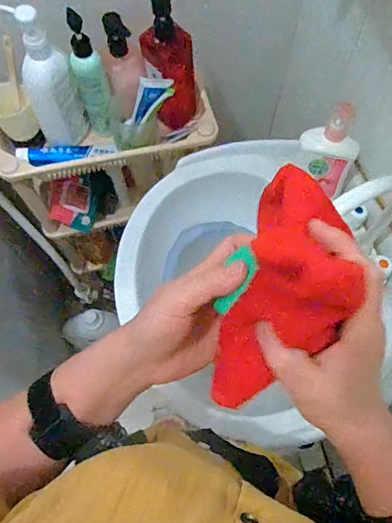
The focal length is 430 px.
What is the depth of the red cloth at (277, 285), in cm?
25.6
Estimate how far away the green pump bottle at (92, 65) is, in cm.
73.9
